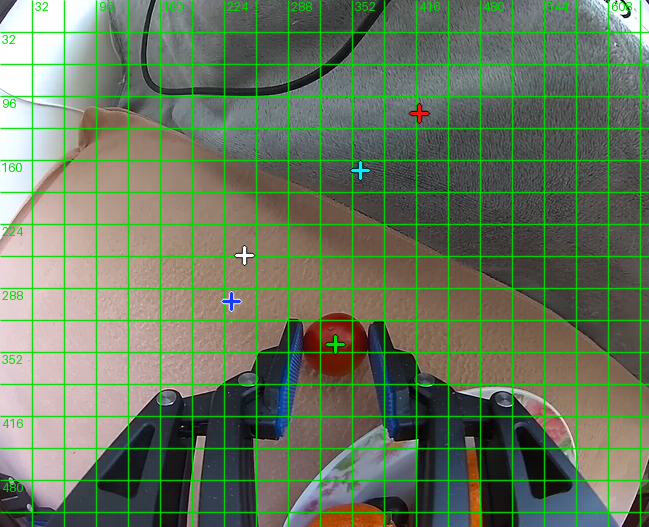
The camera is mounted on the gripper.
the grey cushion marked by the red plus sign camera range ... 3 inches.
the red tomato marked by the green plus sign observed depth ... 5 inches.
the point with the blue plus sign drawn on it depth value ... 6 inches.
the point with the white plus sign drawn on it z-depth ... 6 inches.
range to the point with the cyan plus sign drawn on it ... 5 inches.
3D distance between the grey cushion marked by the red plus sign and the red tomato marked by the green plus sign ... 4 inches.
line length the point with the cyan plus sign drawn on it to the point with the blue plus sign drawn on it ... 4 inches.
